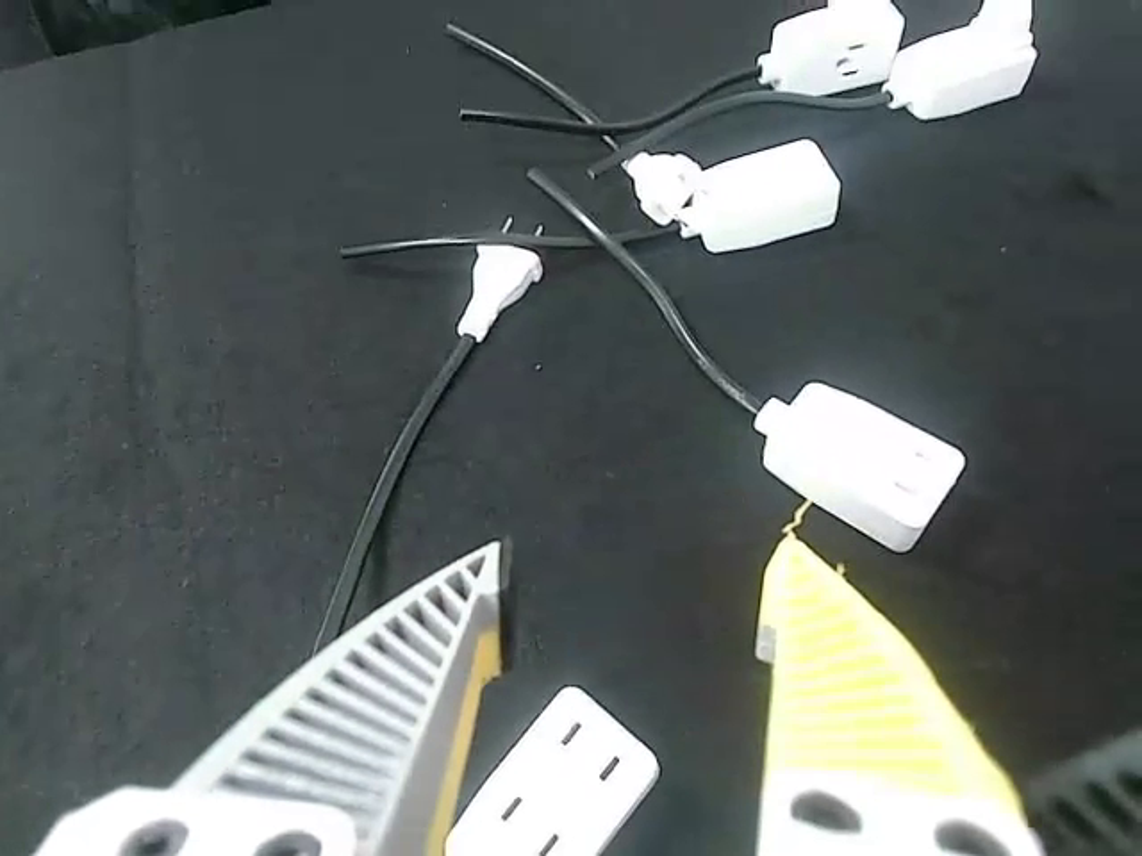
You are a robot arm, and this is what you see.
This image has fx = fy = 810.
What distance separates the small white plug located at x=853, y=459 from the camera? 22.6 cm
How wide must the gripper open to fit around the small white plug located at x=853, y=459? 3.3 cm
